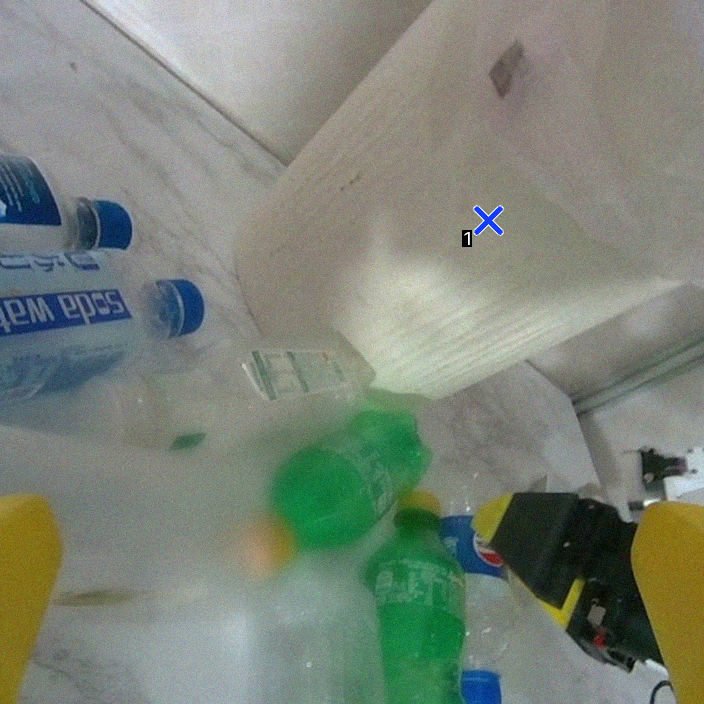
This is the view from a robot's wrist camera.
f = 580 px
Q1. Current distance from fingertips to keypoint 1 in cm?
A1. 25.5

